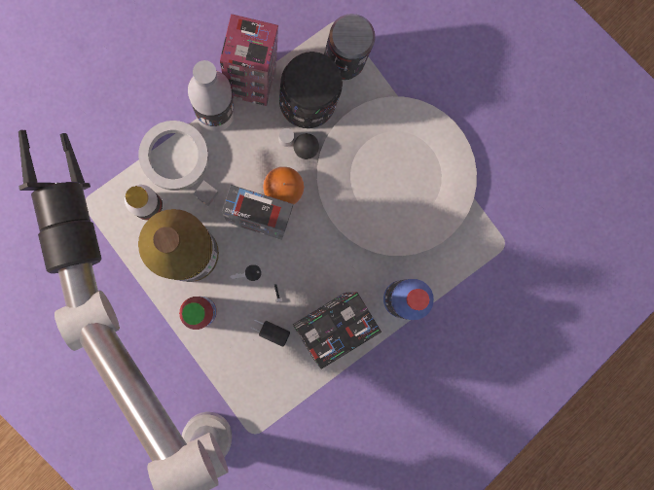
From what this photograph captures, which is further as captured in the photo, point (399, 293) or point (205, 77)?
point (399, 293)

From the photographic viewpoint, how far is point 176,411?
1220mm

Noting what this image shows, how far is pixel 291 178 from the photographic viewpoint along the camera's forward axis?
120.1 centimetres

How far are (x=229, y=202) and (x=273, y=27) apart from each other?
0.788ft

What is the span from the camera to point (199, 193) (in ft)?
3.990

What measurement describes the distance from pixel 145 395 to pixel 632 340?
4.435ft

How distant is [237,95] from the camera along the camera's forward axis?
1.232 meters

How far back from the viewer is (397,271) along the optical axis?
126.0 cm

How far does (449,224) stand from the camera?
1258 millimetres

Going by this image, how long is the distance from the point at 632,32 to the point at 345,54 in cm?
110.5

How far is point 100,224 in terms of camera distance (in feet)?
4.028

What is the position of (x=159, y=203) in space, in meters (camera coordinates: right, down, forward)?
(-0.247, -0.061, 1.180)

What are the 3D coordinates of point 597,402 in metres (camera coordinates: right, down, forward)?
(0.629, 0.366, 1.904)

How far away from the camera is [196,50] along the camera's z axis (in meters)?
1.256

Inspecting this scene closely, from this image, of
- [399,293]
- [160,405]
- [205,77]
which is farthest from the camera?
[399,293]

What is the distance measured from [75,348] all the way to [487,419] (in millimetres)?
634

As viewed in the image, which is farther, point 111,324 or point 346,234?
point 346,234
